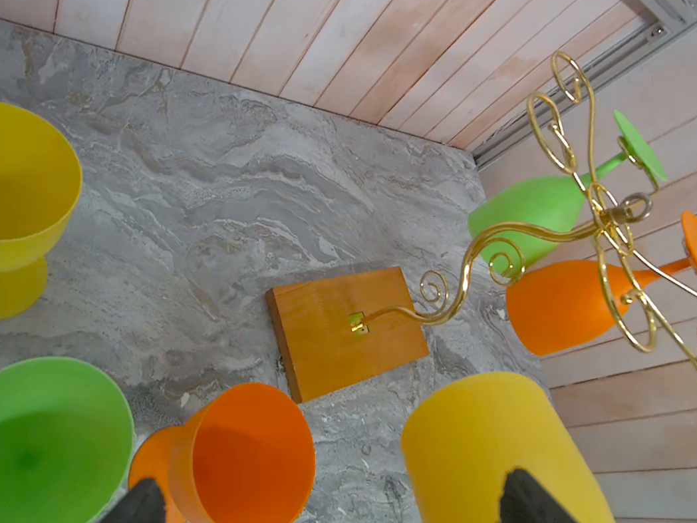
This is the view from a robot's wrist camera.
[INFO] the orange cup at (259, 453) left/right of gripper: Left
[INFO] distance from camera to the orange cup at (259, 453): 332 mm
